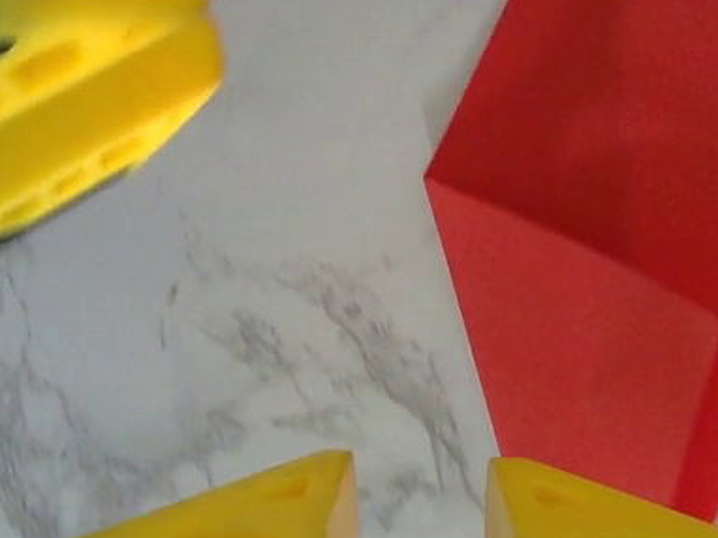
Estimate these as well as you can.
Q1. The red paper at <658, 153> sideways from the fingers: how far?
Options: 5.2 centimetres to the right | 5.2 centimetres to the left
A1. 5.2 centimetres to the right

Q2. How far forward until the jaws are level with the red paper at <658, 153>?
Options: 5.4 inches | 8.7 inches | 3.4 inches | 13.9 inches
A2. 3.4 inches

